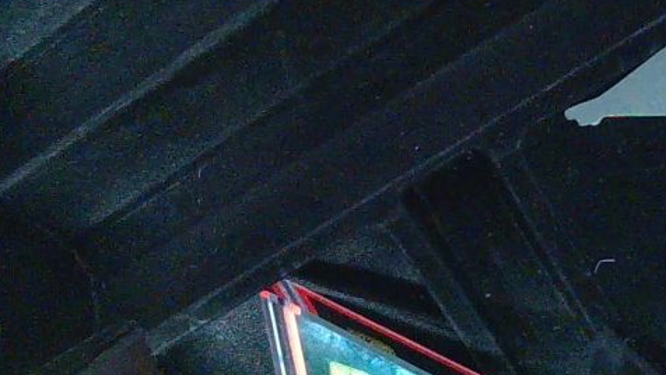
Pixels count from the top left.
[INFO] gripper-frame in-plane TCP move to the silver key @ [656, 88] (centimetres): right: 6.3, up: 3.3
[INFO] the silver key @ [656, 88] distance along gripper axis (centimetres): 4.5
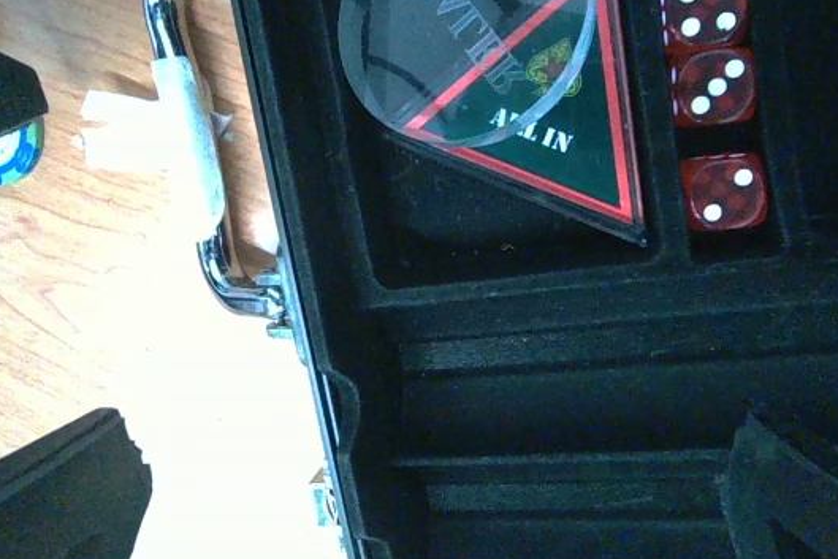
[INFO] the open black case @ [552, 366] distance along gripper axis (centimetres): 6.1
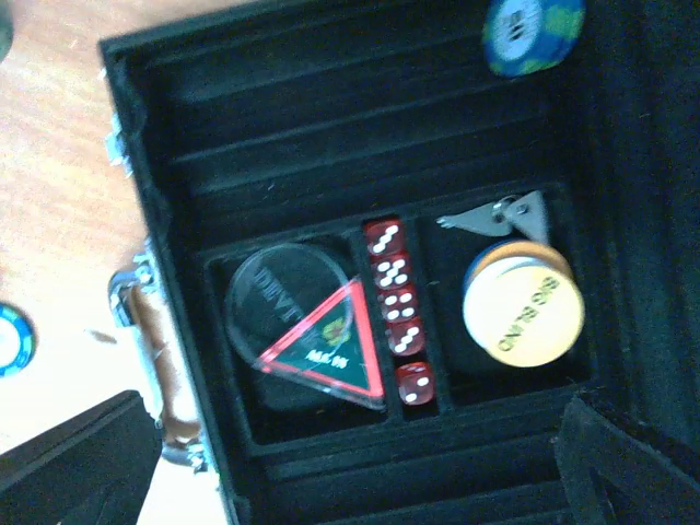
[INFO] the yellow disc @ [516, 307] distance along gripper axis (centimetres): 9.8
